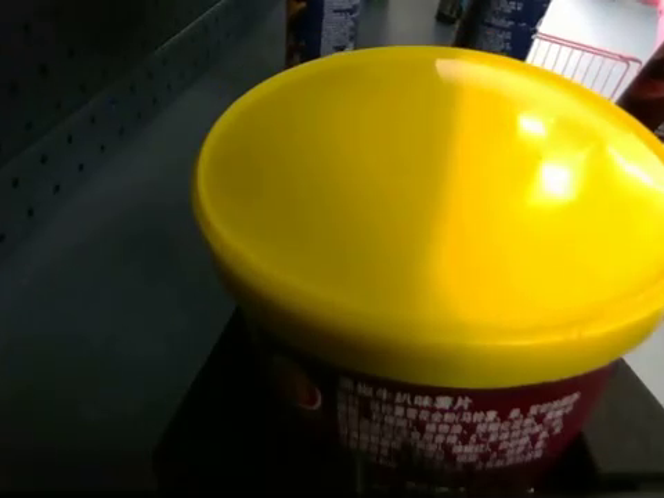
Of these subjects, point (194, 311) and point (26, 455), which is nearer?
point (26, 455)

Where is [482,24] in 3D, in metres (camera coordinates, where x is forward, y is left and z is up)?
(0.334, -0.112, 0.167)

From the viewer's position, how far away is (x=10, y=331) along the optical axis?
264 mm

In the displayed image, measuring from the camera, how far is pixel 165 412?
246mm

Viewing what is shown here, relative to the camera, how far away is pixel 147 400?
0.248 m

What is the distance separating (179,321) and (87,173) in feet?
0.460

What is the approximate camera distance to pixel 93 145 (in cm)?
33.5

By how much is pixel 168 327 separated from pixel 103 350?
35mm

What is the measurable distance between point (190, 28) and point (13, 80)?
0.592 feet

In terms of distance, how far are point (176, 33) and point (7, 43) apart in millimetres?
158

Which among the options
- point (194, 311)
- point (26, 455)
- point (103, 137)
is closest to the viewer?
point (26, 455)

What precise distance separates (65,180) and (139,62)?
10.6 cm

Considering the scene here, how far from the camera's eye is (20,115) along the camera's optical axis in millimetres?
273

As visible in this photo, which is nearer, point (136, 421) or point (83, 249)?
point (136, 421)

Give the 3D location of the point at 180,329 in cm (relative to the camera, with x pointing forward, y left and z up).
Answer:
(27.6, 9.0, -4.8)

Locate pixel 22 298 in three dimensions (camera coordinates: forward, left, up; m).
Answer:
(0.279, 0.181, -0.029)

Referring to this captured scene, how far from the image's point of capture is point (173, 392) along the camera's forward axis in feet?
0.829

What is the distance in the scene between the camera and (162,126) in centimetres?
39.4

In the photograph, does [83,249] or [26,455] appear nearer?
[26,455]

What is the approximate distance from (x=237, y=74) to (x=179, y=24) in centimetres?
8.0

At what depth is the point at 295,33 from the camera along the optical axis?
1.261 ft

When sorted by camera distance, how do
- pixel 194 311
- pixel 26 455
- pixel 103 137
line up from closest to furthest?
1. pixel 26 455
2. pixel 194 311
3. pixel 103 137

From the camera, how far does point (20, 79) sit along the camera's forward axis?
0.873 feet
